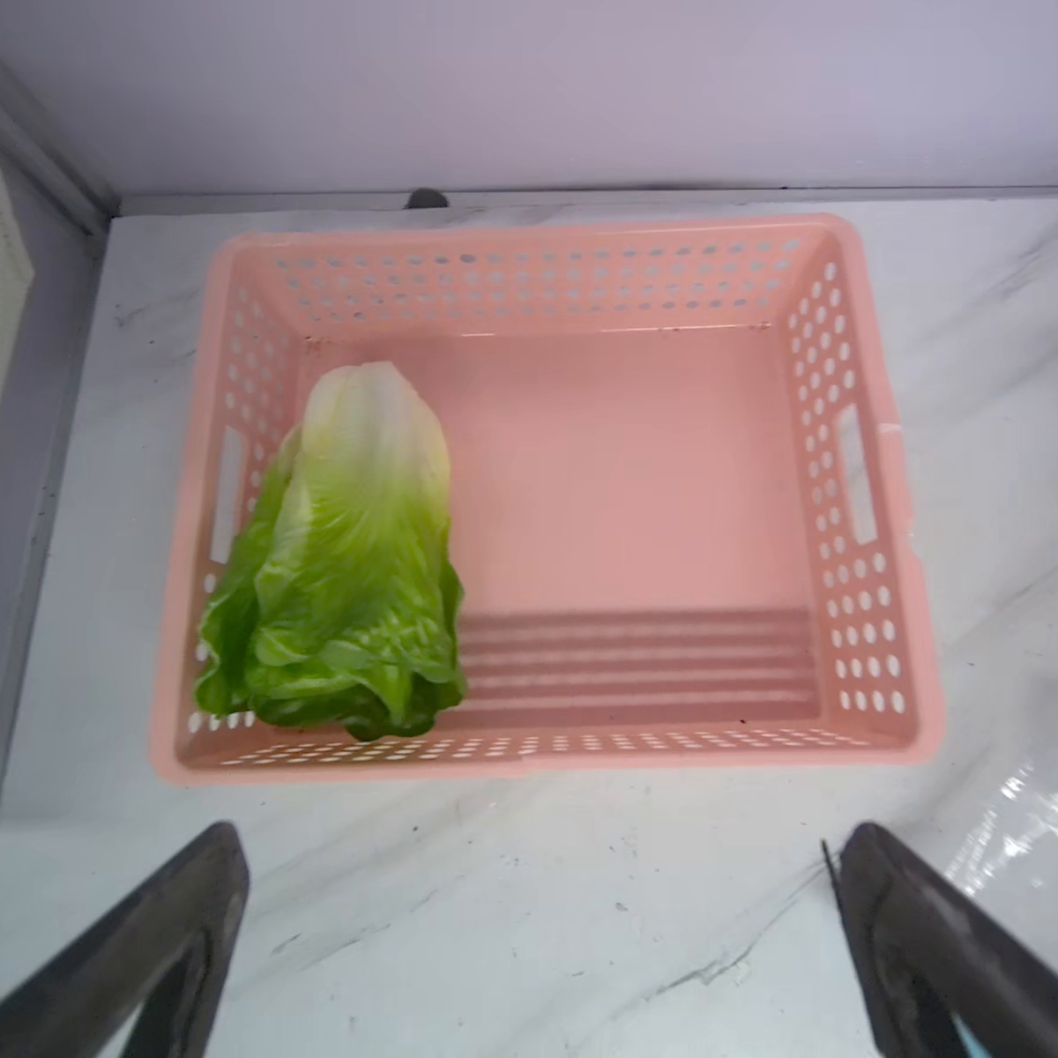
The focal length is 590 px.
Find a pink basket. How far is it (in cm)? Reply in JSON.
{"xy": [544, 760], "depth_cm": 24.7}
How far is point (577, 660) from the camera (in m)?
0.336
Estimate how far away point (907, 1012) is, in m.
0.081
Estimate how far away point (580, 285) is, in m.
0.348
